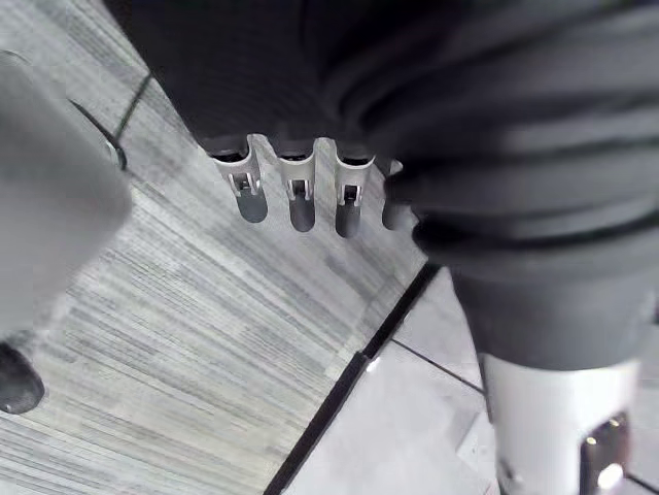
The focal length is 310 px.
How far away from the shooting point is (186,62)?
6.2cm

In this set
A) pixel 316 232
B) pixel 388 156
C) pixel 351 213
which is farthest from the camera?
pixel 316 232

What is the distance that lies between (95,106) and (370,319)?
0.68 metres

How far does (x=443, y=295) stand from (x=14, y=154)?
0.76m

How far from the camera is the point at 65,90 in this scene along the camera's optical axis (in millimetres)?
426

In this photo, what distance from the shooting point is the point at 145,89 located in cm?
48.4

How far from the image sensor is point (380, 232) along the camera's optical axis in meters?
0.76

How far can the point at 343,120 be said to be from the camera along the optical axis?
0.07 m

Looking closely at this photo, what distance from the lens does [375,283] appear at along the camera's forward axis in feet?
2.59

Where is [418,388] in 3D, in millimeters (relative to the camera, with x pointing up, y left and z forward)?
(-271, -172, 653)

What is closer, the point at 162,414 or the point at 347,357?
the point at 162,414

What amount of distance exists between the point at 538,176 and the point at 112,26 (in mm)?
614

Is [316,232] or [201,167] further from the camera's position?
[316,232]

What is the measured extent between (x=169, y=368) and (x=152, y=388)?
4.5 centimetres

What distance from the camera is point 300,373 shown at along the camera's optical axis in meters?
0.74

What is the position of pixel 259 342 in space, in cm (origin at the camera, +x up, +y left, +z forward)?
(-18.2, 16.8, 67.5)

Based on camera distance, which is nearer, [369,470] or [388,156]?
[388,156]

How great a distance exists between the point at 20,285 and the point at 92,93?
0.46 metres

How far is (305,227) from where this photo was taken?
0.18 m

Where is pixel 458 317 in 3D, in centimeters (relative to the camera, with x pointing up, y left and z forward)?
(-12.9, -27.3, 69.4)

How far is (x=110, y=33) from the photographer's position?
17.17 inches

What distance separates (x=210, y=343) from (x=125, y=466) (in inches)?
10.97

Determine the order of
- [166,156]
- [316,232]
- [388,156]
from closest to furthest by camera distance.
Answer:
[388,156] < [166,156] < [316,232]
